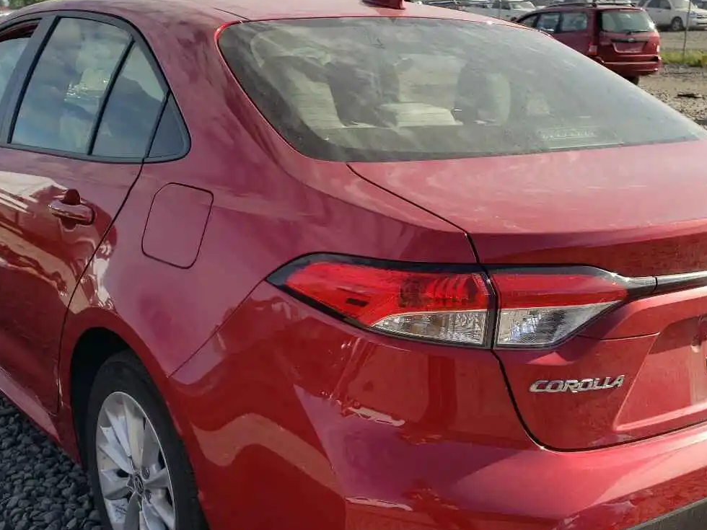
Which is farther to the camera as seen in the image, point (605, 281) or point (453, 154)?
point (453, 154)

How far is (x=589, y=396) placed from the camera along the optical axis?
1831 millimetres

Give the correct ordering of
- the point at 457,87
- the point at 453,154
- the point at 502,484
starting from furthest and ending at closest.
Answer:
the point at 457,87 → the point at 453,154 → the point at 502,484

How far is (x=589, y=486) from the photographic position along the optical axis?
181cm

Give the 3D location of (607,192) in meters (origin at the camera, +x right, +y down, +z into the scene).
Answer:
(0.55, -0.16, 2.00)

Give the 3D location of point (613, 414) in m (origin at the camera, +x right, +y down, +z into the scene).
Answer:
(0.54, 0.31, 1.87)

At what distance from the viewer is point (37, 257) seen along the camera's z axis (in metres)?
2.89

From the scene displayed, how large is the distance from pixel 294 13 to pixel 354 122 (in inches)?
26.6

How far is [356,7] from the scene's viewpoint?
3041mm

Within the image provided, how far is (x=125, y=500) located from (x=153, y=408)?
0.45 meters

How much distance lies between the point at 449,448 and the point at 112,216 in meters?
1.21

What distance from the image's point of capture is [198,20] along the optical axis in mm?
2662

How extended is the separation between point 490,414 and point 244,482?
2.03ft

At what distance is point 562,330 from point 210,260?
82cm

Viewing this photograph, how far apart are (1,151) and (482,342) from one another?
2.21 meters

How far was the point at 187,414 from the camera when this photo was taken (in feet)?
7.10

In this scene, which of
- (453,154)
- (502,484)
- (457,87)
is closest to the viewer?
(502,484)

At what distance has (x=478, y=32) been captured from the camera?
3.10 meters

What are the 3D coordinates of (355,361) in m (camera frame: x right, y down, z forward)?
(0.00, 0.19, 1.81)

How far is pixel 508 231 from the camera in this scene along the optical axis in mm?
1784

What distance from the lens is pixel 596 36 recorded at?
18.9m

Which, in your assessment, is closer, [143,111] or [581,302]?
[581,302]

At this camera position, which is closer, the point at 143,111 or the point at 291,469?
the point at 291,469
